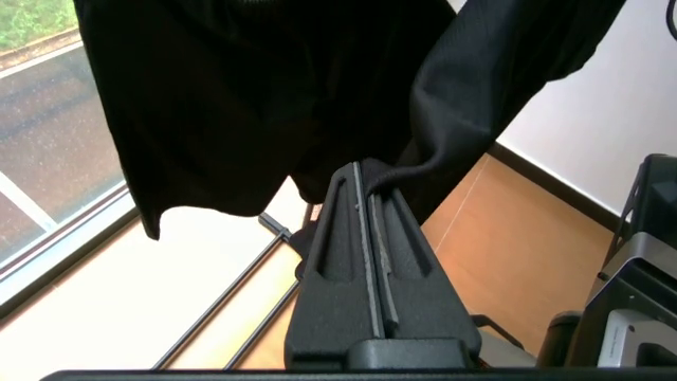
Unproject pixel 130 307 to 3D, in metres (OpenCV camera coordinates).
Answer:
(-0.688, 0.387, 1.129)

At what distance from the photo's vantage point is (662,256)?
459 millimetres

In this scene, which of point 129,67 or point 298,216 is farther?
point 298,216

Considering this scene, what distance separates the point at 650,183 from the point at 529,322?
99.4 centimetres

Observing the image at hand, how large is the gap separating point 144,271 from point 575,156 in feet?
6.169

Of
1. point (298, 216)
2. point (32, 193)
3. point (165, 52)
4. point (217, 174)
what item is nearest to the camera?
point (165, 52)

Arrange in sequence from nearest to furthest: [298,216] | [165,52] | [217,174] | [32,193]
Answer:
[165,52]
[217,174]
[32,193]
[298,216]

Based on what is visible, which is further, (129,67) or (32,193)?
(32,193)

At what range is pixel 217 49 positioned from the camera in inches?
14.70

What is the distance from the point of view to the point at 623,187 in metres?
1.510

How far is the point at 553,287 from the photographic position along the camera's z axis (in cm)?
144.9

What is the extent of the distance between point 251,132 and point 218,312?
35.22 inches

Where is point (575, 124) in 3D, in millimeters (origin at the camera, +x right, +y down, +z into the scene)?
(1048, -296, 1465)

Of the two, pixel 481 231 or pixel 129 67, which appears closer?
pixel 129 67

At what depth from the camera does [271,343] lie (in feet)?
3.722

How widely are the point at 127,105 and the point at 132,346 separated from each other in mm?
975

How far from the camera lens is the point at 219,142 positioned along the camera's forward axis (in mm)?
486

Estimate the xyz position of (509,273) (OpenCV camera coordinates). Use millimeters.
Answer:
(748, 351, 1456)

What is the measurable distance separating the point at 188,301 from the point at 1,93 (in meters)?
0.768

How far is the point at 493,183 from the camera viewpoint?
172.8 cm

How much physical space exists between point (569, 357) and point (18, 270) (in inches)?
58.20

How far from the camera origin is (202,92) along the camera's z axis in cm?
41.5

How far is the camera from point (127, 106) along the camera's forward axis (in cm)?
40.2
